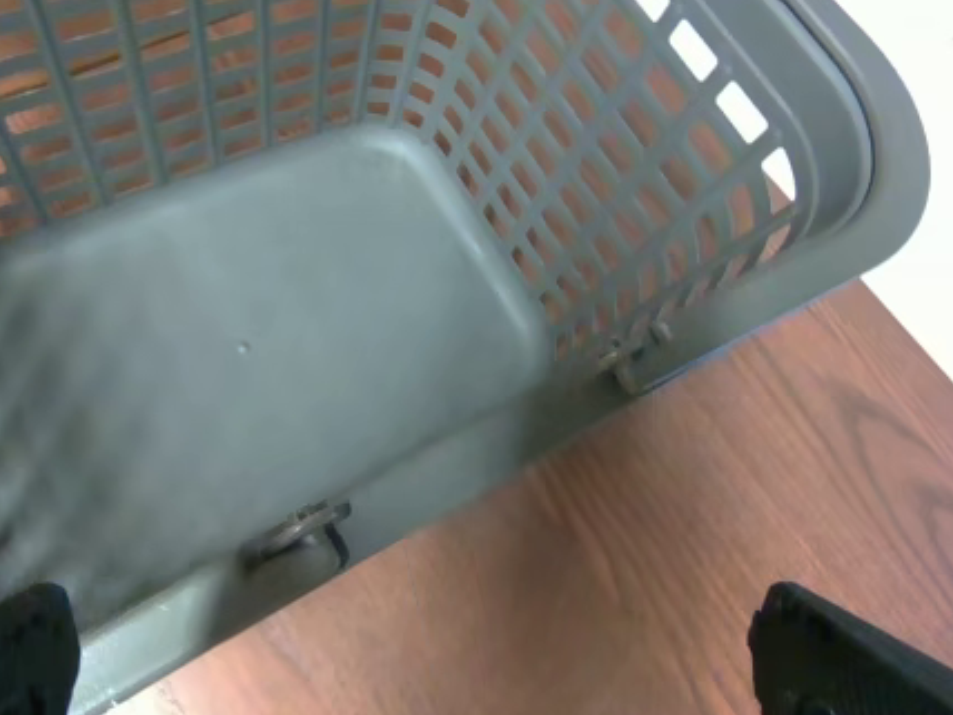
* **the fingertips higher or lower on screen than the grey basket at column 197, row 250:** lower
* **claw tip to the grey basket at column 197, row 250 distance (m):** 0.42
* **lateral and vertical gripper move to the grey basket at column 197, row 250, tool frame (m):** 0.14 to the left, 0.06 down
